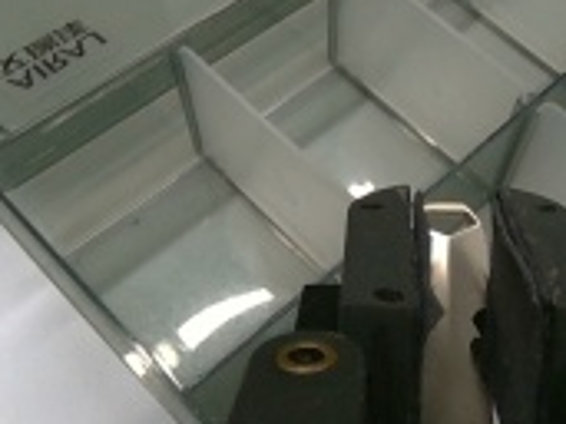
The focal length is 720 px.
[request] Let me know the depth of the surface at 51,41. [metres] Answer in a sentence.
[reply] Measured from the camera, the surface at 51,41 is 0.203 metres away.
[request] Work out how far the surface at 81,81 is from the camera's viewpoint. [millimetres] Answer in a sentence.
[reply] The camera is separated from the surface at 81,81 by 192 millimetres.
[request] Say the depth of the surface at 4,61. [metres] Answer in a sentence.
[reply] Along the camera's viewing axis, the surface at 4,61 is 0.199 metres out.
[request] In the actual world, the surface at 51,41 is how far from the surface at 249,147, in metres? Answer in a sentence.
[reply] The surface at 249,147 lies at a distance from the surface at 51,41 of about 0.069 metres.
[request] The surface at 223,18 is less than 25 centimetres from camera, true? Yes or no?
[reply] yes
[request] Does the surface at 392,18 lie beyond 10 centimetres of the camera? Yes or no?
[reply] yes
